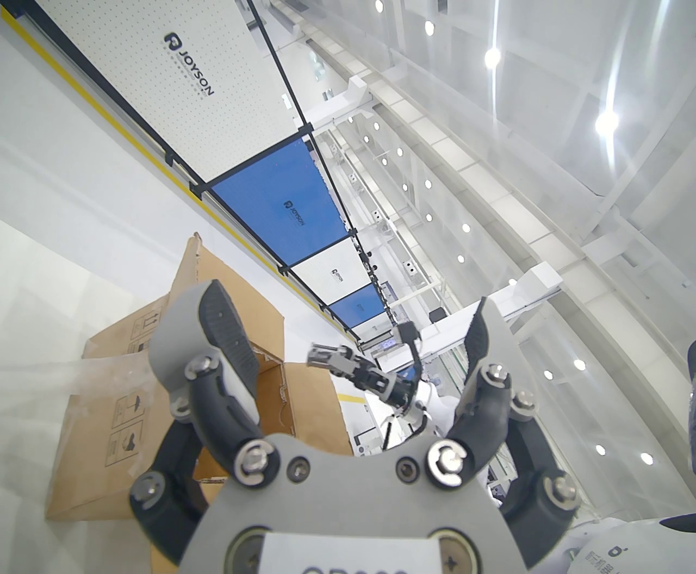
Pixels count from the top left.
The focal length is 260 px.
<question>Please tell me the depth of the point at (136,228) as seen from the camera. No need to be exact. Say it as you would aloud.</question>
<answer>one hundred thirty-seven centimetres</answer>
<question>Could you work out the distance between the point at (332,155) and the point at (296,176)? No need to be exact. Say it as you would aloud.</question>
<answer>seven hundred two centimetres</answer>
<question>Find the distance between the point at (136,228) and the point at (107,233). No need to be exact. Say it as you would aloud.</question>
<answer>twenty-one centimetres</answer>
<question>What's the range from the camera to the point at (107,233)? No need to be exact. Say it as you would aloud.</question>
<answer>one hundred seventeen centimetres</answer>
